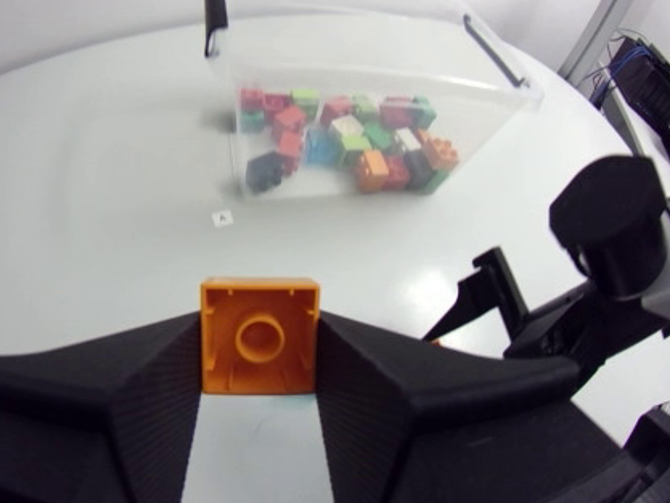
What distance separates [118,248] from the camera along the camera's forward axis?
0.287 metres

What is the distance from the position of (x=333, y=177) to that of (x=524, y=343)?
22.9 centimetres

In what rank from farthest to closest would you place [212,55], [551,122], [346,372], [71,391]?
[551,122]
[212,55]
[346,372]
[71,391]

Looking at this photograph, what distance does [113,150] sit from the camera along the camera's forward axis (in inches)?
12.98

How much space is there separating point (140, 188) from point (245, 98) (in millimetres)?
172

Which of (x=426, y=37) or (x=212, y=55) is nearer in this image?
(x=212, y=55)

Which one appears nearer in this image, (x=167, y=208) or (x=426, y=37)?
(x=167, y=208)

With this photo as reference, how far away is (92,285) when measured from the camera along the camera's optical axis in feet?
0.869

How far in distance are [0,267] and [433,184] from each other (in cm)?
46.4

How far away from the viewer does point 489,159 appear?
478 millimetres

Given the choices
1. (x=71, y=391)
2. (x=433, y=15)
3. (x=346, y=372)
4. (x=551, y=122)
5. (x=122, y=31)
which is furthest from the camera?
(x=551, y=122)

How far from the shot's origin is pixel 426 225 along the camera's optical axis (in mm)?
390

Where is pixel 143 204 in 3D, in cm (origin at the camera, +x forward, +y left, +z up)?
(31.3, 18.2, 4.4)

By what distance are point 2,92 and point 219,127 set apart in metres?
0.355

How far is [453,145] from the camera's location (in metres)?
0.330

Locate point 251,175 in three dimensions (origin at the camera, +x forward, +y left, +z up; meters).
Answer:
(0.311, 0.073, 0.067)

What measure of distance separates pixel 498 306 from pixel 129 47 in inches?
22.15

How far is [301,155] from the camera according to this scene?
296 mm

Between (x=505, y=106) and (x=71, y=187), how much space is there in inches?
16.34

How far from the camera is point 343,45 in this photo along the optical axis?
357mm

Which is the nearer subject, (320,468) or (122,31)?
(320,468)

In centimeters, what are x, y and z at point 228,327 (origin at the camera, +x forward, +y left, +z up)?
(9.7, 2.9, -2.2)

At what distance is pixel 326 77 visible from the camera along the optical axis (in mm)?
200
